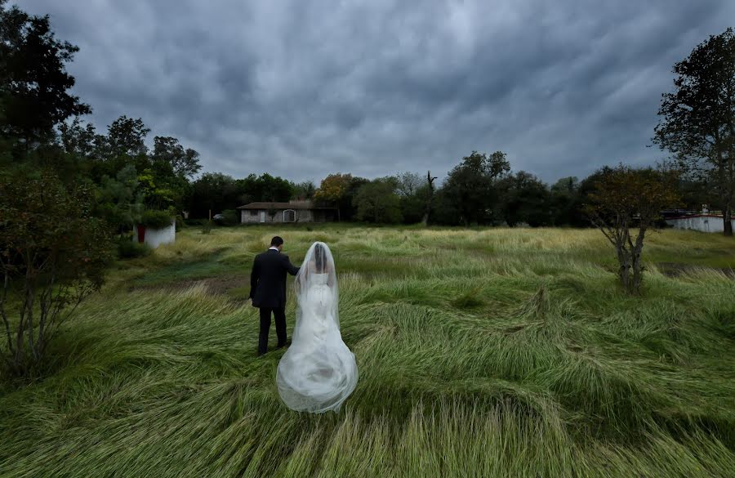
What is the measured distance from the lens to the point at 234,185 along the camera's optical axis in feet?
166

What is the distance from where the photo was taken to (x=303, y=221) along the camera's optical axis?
48969 mm

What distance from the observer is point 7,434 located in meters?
2.62

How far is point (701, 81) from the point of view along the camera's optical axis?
20.3 m

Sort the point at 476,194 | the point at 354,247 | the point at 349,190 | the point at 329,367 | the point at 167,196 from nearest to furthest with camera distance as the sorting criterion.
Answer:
the point at 329,367 → the point at 354,247 → the point at 167,196 → the point at 476,194 → the point at 349,190

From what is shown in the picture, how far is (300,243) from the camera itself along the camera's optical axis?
55.7 feet

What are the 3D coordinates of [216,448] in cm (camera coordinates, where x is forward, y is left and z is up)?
(242, 113, -156)

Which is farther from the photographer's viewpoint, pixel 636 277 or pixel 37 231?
pixel 636 277

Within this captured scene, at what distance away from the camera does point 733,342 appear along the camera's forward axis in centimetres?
424

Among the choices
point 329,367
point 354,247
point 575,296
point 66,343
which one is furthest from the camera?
point 354,247

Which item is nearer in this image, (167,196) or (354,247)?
(354,247)

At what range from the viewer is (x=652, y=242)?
16172mm

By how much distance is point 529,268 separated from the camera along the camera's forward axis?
8.76 m

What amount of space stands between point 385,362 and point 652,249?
631 inches

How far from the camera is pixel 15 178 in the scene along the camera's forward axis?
134 inches

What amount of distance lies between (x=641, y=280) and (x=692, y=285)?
1322mm

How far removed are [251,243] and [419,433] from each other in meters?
14.6

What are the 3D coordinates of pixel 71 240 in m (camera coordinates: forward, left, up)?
(3.30, 3.02, -0.02)

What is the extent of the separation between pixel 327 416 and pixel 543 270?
776 cm

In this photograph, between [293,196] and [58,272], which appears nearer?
[58,272]

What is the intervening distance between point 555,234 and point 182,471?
68.8 ft

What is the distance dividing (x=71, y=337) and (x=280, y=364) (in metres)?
2.81

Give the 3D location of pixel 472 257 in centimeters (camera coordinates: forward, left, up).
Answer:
(1123, -364, -65)
